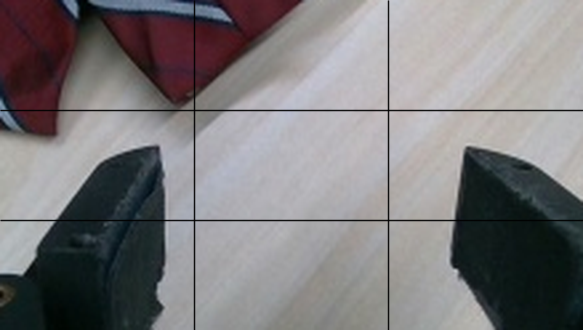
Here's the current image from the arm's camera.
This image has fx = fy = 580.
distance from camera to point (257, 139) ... 186 millimeters
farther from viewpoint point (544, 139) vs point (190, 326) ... Point (544, 139)
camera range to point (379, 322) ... 164 millimeters
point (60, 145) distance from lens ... 183 millimeters
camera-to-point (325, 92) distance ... 195 millimeters
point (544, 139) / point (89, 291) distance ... 162 millimeters
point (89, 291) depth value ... 70 millimeters
